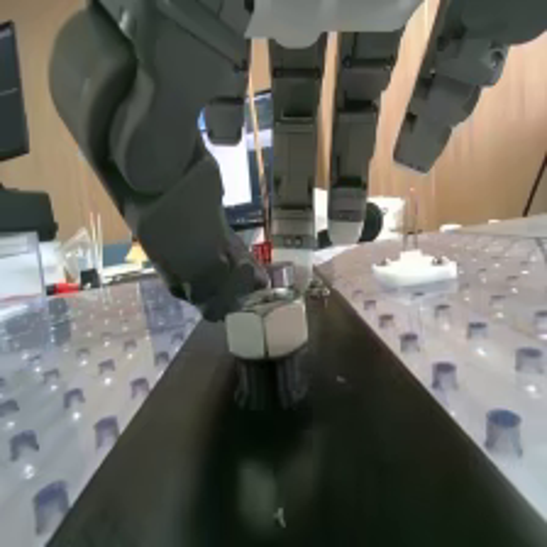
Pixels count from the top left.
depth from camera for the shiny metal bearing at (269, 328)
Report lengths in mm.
I'd say 73 millimeters.
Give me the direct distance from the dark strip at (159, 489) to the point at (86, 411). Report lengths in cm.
Roughly 6.3 centimeters in a straight line.
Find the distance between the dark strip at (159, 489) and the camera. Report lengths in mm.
Around 60 millimeters.
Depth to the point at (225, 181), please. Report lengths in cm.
Roughly 105.2 centimeters from the viewpoint.
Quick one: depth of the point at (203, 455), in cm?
Roughly 6.7 centimeters.
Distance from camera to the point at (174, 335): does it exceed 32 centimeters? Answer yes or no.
no
